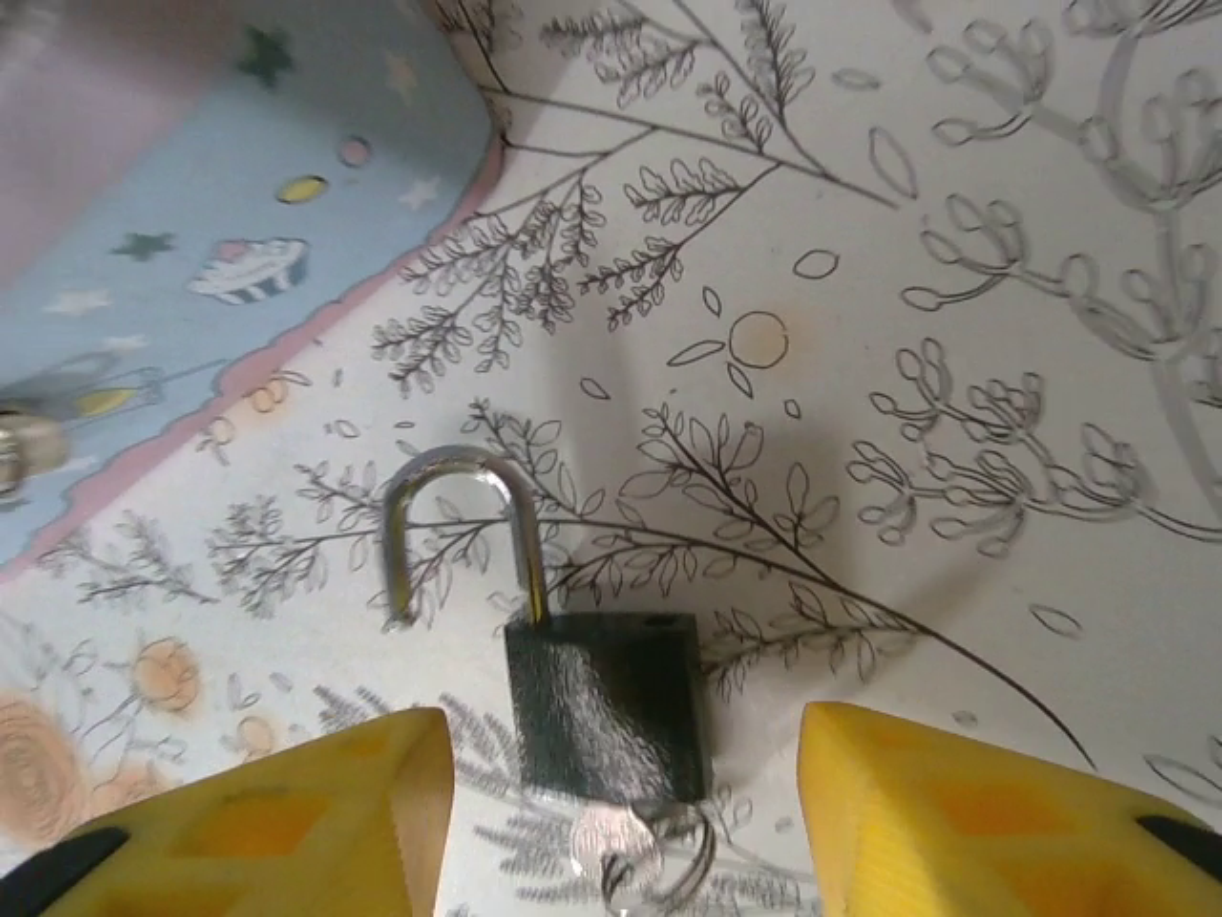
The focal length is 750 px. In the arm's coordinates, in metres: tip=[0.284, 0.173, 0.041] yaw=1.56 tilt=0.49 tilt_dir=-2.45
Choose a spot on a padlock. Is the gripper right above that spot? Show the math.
Padlock: pixel (604, 682)
Spot straight below the gripper: (670, 681)
Gap right in the image ≈ -0.011 m
Gap up in the image ≈ 0.000 m
Image right, in the arm's axes = (cos(yaw), sin(yaw)) = (cos(1.56), sin(1.56)) = (0.011, 1.000)
Image up, in the arm's axes = (-sin(yaw), cos(yaw)) = (-1.000, 0.011)
Move = gap right * image right + gap up * image up = -0.011 * (0.011, 1.000) + 0.000 * (-1.000, 0.011) = (0.000, -0.011) m
New position = tip + move = (0.284, 0.173) + (0.000, -0.011) = (0.284, 0.162) m
Length of the move = sqrt(0.000^2 + (-0.011)^2) = 0.011 m
Lined up (within 0.02 m)? 0.011 < 0.02, so yes
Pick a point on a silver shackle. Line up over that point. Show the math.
Silver shackle: pixel (447, 459)
Spot straight below the gripper: (670, 681)
Gap right in the image ≈ -0.042 m
Gap up in the image ≈ 0.034 m
Image right, in the arm's axes = (cos(yaw), sin(yaw)) = (cos(1.56), sin(1.56)) = (0.011, 1.000)
Image up, in the arm's axes = (-sin(yaw), cos(yaw)) = (-1.000, 0.011)
Move = gap right * image right + gap up * image up = -0.042 * (0.011, 1.000) + 0.034 * (-1.000, 0.011) = (-0.034, -0.042) m
New position = tip + move = (0.284, 0.173) + (-0.034, -0.042) = (0.250, 0.131) m
Length of the move = sqrt((-0.034)^2 + (-0.042)^2) = 0.054 m
Lined up before moving (within 0.02 m)? 0.054 >= 0.02, so no
